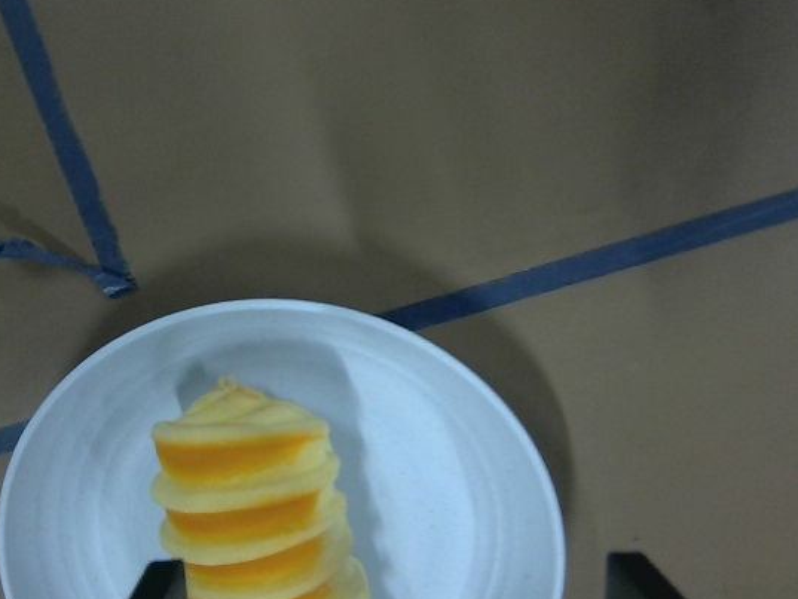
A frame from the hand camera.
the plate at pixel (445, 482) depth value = 10.1 inches.
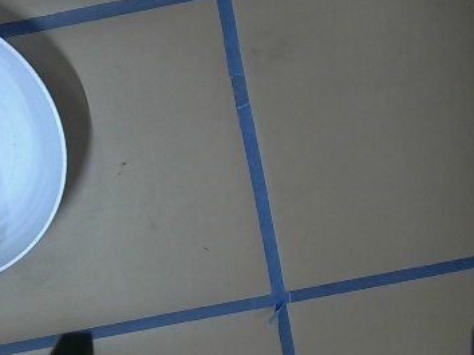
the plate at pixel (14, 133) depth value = 17.5 inches.
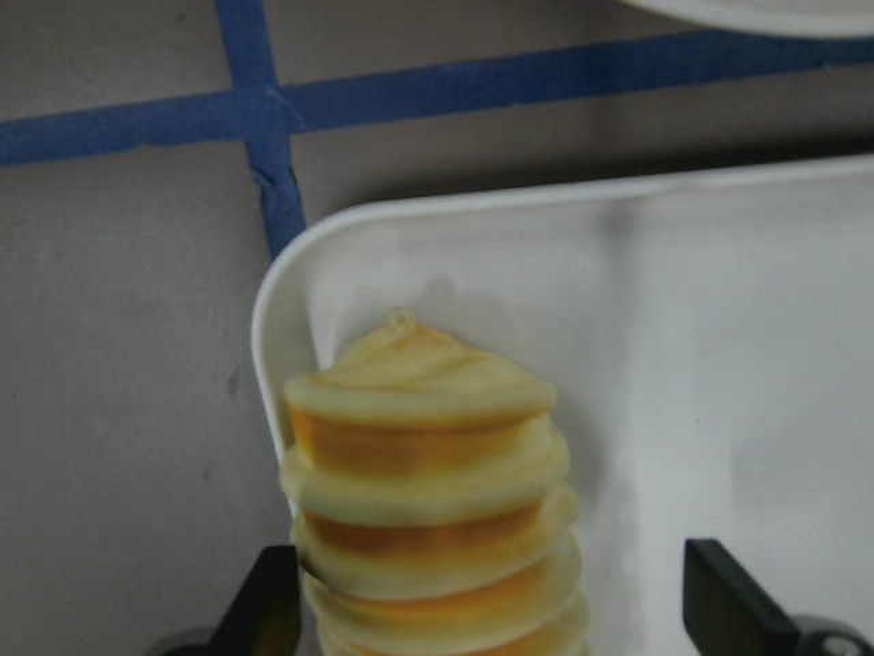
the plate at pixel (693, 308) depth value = 5.7 inches.
